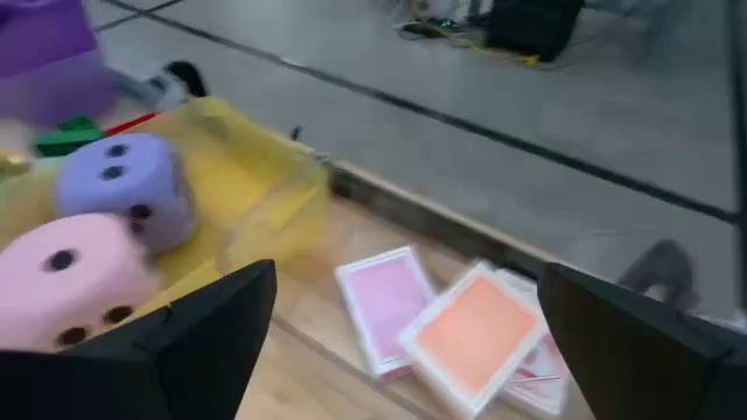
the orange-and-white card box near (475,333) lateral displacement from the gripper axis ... right: 58 millimetres
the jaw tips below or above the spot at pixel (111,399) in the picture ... above
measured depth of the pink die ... 226 millimetres
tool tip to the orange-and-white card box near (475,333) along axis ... 116 millimetres
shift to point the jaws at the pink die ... left: 188 millimetres; down: 62 millimetres
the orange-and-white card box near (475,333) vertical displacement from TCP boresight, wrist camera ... down: 112 millimetres
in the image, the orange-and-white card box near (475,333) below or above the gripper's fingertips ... below
